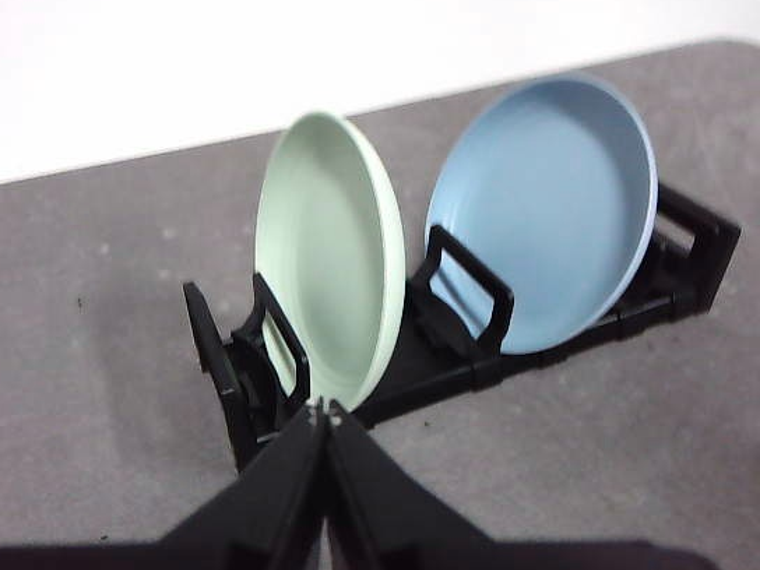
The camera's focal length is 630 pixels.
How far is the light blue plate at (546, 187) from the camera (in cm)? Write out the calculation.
Actual size ~ 17.9 cm
Edges: (493, 106), (612, 303)
Size in pixels = sqrt((612 - 493)**2 + (303 - 106)**2) = 230 px
Distance = focal length * actual size / size in pixels = 630 * 17.9 / 230 = 49.0 cm
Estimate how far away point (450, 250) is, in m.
0.48
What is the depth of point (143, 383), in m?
0.48
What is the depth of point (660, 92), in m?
0.85
